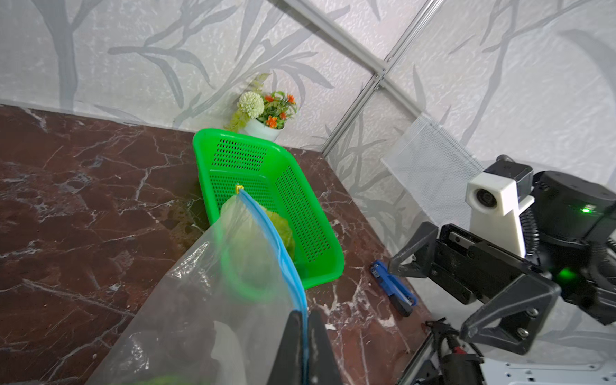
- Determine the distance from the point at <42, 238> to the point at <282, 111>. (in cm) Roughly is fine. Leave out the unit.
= 53
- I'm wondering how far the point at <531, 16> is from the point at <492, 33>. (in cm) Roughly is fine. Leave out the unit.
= 8
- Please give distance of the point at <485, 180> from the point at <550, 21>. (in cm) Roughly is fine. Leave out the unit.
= 69
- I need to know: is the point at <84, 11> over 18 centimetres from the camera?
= yep
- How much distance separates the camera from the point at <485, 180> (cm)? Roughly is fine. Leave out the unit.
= 22
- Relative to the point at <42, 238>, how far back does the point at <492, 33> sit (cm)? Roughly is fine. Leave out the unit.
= 33
